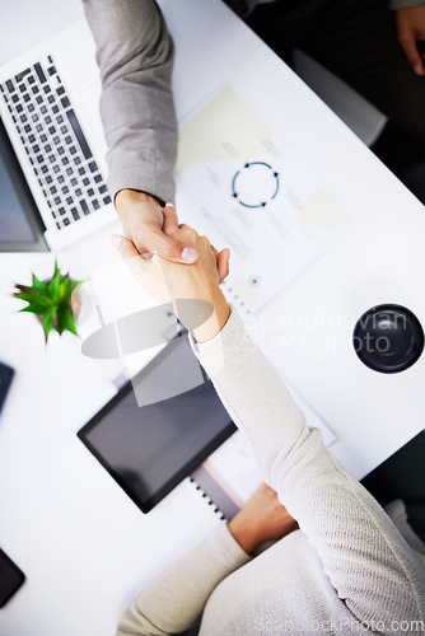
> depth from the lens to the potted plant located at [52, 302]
0.855 m.
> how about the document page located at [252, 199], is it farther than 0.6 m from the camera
Yes.
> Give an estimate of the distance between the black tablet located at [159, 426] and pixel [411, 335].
0.398 m.
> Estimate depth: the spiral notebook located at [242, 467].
0.856 m.
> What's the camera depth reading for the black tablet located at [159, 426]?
0.850 m.
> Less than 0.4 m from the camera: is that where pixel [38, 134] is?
No.
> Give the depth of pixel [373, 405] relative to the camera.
0.801 m.
